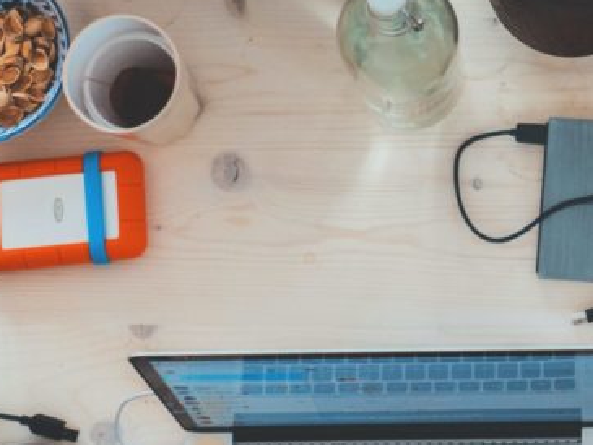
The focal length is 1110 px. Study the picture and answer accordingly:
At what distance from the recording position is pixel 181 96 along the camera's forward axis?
1012 millimetres

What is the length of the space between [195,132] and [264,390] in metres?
0.29

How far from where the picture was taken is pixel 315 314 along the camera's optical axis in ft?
3.44

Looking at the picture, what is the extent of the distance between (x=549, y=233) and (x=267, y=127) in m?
0.29

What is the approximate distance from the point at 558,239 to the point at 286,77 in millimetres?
300

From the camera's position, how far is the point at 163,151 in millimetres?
1095

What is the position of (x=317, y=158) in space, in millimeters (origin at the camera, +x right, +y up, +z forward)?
(21, 60, 1065)

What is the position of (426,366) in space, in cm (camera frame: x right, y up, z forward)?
(10, -11, 86)

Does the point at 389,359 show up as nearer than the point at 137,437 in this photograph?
Yes

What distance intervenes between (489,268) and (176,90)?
1.04 ft

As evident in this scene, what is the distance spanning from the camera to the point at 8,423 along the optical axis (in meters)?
1.10

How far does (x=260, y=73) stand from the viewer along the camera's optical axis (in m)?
1.08

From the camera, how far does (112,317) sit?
42.9 inches

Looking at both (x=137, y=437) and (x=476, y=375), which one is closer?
(x=476, y=375)

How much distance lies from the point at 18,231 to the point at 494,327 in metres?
0.44

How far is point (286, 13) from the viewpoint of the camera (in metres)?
1.08

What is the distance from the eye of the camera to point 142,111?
1080 mm

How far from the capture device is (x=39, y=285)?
43.6 inches

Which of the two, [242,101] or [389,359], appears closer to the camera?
[389,359]

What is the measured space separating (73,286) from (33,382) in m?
0.09

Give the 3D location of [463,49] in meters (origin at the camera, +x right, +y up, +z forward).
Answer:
(0.16, 0.16, 1.04)
